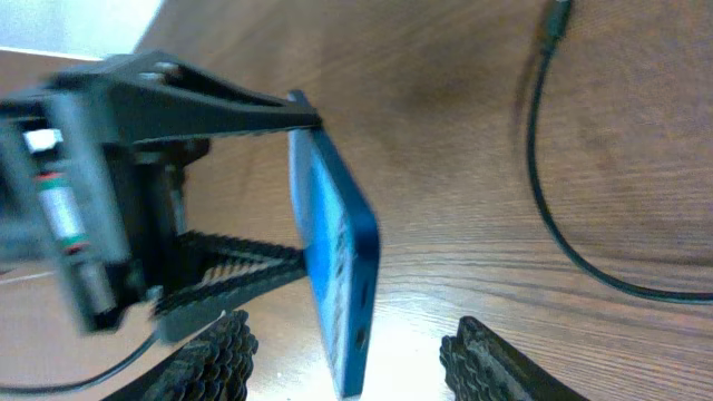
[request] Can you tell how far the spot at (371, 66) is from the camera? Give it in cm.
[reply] 27.0cm
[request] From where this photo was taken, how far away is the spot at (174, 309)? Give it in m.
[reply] 0.159m
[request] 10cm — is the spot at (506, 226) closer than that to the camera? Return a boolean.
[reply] False
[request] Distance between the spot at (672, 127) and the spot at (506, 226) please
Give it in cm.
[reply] 8.7cm
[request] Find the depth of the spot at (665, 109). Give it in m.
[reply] 0.152m
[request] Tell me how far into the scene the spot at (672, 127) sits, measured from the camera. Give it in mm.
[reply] 151mm
